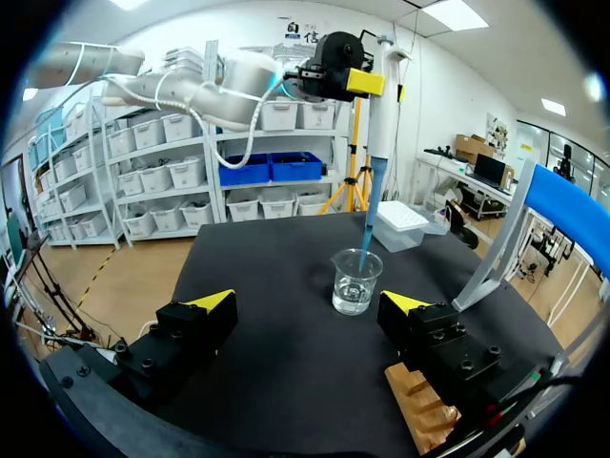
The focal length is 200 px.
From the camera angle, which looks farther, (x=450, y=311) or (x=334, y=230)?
(x=334, y=230)

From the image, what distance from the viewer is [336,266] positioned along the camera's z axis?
0.255m

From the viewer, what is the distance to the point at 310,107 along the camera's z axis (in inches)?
54.83

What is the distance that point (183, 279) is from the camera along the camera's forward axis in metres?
0.320

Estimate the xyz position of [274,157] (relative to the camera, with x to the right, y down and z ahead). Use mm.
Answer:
(-344, -640, 1899)

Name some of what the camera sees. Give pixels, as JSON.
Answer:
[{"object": "beaker", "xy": [356, 282]}]

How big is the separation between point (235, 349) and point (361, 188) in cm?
221.9

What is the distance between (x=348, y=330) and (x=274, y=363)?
110 millimetres

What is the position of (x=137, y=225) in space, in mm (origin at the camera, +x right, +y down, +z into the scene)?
(-1684, 28, 1449)

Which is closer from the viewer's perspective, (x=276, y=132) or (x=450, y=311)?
(x=450, y=311)

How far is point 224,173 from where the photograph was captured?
148.1 centimetres

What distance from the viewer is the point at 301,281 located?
339 mm

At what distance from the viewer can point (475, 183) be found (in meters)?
1.341

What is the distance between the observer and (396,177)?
7.954 feet

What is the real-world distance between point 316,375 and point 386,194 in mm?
2607

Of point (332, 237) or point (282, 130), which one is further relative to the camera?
point (282, 130)

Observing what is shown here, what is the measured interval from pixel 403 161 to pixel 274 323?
2.688m

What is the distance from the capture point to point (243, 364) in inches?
7.70
